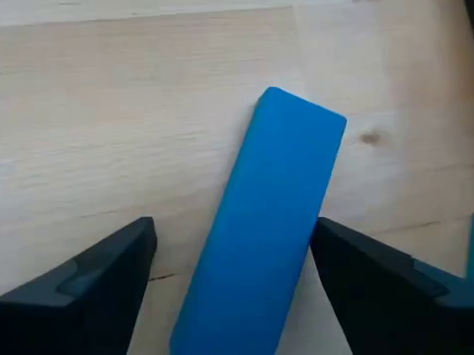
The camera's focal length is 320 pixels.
Query: tool tip to the blue bar block at column 272, row 212, distance please
Result: Approx. 1.5 centimetres.
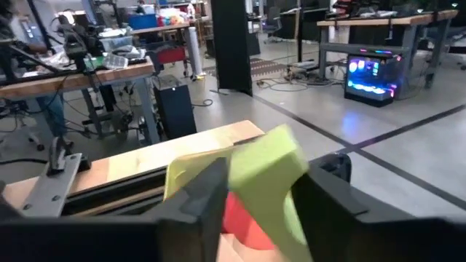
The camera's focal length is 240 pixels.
Query: tool tip to the yellow-green block at column 266, row 178, distance please
Result: Approx. 2.6 centimetres.
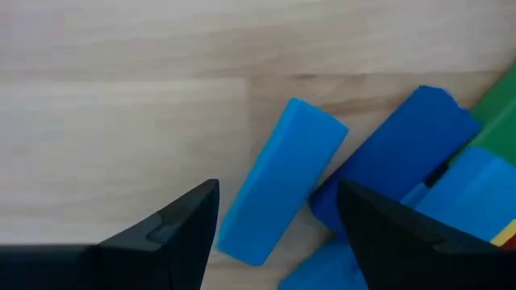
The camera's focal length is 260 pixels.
Query: tool tip to the blue bar at column 278, row 189, distance please
Result: Approx. 0.4 centimetres.
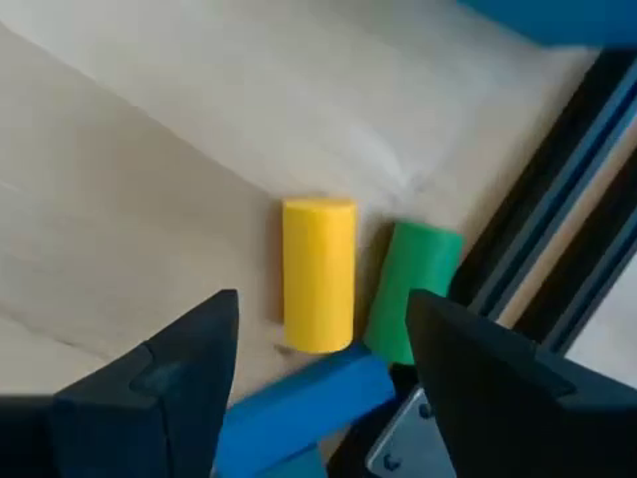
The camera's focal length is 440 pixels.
Query: tool tip to the small yellow cylinder block at column 319, row 272, distance please
Result: Approx. 6.5 centimetres.
